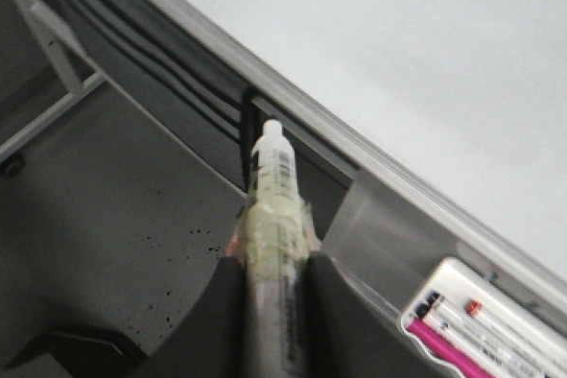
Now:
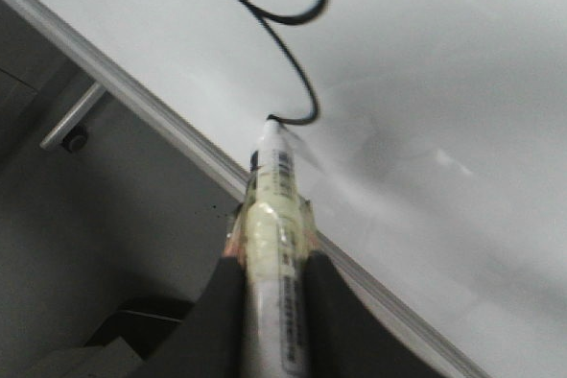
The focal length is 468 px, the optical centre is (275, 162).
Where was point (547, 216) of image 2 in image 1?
[457, 60]
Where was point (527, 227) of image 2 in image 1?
[448, 70]
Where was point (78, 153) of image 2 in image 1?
[12, 179]
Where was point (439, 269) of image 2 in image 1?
[403, 113]
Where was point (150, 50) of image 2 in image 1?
[235, 2]
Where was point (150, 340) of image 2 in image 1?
[77, 358]
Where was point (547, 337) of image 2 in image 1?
[456, 137]
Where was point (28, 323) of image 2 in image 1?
out of view
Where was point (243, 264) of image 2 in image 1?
on the gripper
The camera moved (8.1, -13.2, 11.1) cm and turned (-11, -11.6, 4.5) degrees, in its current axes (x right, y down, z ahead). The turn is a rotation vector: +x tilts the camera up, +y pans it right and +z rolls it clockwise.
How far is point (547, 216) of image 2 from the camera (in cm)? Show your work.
Same point in image 1: (457, 60)
Lens distortion: small
With the camera's turn undone = (457, 60) rotated by (11, 11.6, -4.5) degrees = (581, -79)
Shift in y = -79 - 216 = -295 px
Pixels from centre = -79 - 162 = -241 px
Depth = (focal length * move down - pixels from centre * move ahead) / shift = (468 * (-13.2) - (-241) * 11.1) / (-295) = (-6177.6 - (-2675.1)) / (-295) = -3502.5 / (-295) = 11.9 cm
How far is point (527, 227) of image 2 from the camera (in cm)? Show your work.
Same point in image 1: (448, 70)
Lens distortion: small
With the camera's turn undone = (448, 70) rotated by (11, 11.6, -4.5) degrees = (569, -65)
Shift in y = -65 - 227 = -292 px
Pixels from centre = -65 - 162 = -227 px
Depth = (focal length * move down - pixels from centre * move ahead) / shift = (468 * (-13.2) - (-227) * 11.1) / (-292) = (-6177.6 - (-2519.7)) / (-292) = -3657.9 / (-292) = 12.5 cm
